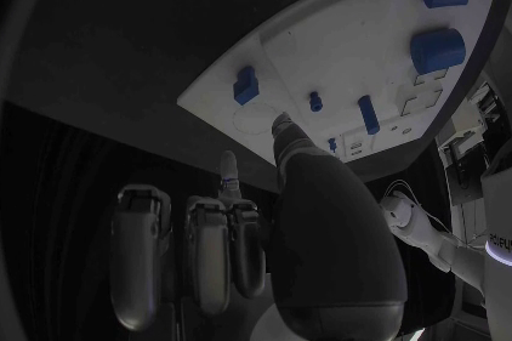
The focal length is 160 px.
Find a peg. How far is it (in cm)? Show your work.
Location: (244, 86)
Opposite edges: (243, 66), (247, 101)
Size in the image = √((247 - 243)² + (101 - 66)²) = 35 px
Real size ≈ 3.1 cm
Depth = focal length · real size / size in the image = 160 · 3.1 / 35 = 14.2 cm
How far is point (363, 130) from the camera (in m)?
0.261
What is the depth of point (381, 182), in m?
1.172
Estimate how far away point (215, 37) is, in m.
0.120
